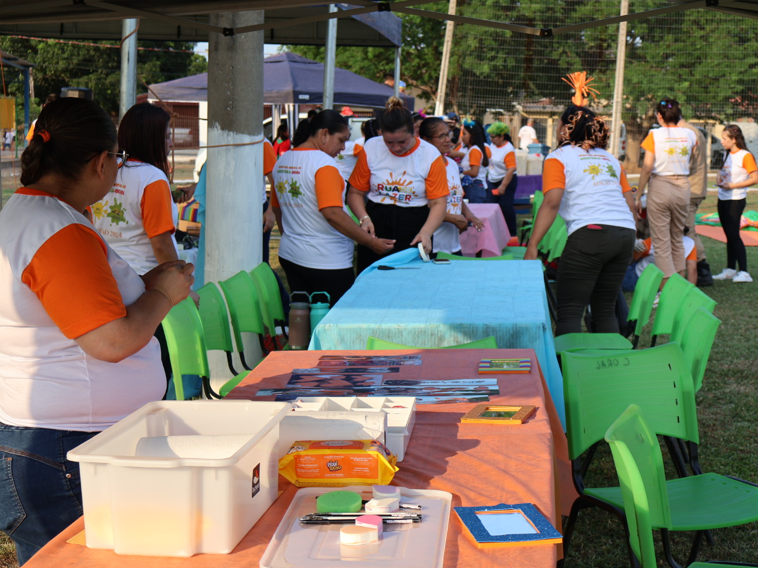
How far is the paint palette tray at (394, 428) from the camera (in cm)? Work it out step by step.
Endpoints: (293, 402), (404, 457)
Actual size ≈ 30.0 cm
Size in pixels = √((404 − 293)² + (457 − 402)²) = 124 px
Focal length ≈ 790 px
Distance from the camera = focal length × actual size ÷ size in pixels = 790 × 30.0 ÷ 124 = 191.1 cm
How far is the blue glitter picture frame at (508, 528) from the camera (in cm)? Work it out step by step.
Endpoints: (454, 507), (561, 542)
Actual size ≈ 20.0 cm
Size in pixels = √((561 − 454)² + (542 − 507)²) = 113 px
Distance from the camera = focal length × actual size ÷ size in pixels = 790 × 20.0 ÷ 113 = 139.8 cm
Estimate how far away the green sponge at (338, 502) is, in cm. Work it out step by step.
Endpoints: (316, 502), (361, 500)
Actual size ≈ 8.3 cm
Size in pixels = √((361 − 316)² + (502 − 500)²) = 45 px
Distance from the camera = focal length × actual size ÷ size in pixels = 790 × 8.3 ÷ 45 = 145.7 cm
